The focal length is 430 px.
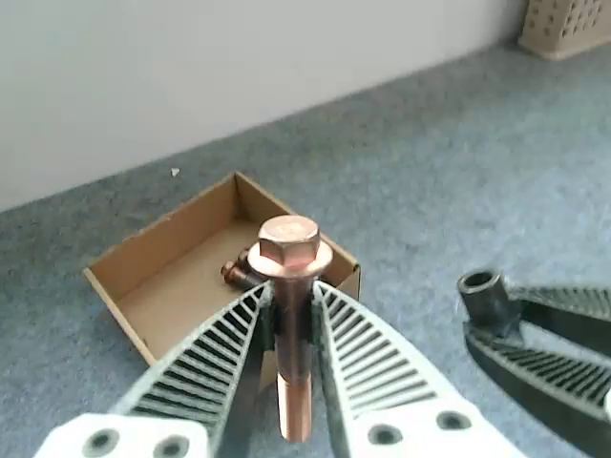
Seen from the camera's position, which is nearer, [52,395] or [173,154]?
[52,395]

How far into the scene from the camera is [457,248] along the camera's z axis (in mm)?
383

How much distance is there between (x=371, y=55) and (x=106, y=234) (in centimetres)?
36.7

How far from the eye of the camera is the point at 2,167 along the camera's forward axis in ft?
1.388

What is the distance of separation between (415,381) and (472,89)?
541 millimetres

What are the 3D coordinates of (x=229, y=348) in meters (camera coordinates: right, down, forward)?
(-0.018, 0.029, 0.104)

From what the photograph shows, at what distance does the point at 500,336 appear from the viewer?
0.180 metres

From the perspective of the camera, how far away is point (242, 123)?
1.673ft

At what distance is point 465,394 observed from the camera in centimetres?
29.8

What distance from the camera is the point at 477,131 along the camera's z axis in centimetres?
49.3

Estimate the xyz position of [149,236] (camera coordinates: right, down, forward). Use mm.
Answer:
(-127, 6, 353)

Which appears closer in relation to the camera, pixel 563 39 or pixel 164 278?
pixel 164 278

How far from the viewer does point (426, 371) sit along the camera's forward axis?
0.297 feet

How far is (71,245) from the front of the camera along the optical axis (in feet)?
1.356

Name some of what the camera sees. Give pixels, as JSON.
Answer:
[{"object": "copper bolt", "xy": [294, 259]}]

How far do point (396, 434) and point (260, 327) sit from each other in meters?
0.049

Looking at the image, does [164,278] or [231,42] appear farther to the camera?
[231,42]

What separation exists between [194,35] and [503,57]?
0.425 metres
